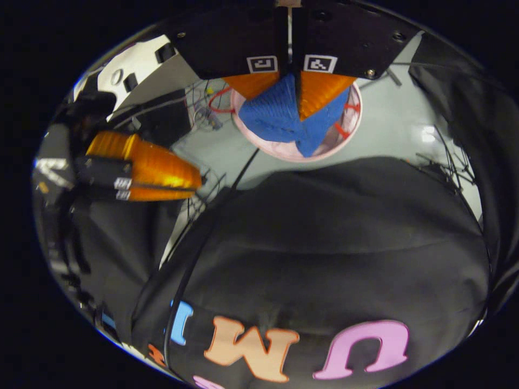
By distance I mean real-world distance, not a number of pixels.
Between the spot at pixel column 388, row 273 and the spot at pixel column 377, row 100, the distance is 1067 millimeters.
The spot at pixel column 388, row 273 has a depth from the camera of 372 millimeters.
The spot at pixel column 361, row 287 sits 380 millimeters from the camera.
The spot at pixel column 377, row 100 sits 726 millimeters from the camera.
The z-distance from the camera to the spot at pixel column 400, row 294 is 299 millimeters.
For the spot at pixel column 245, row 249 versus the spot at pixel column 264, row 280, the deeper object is the spot at pixel column 245, row 249.
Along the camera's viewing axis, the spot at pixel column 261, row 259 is 591 millimeters out.
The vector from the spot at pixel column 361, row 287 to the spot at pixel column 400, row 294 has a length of 138 millimeters.
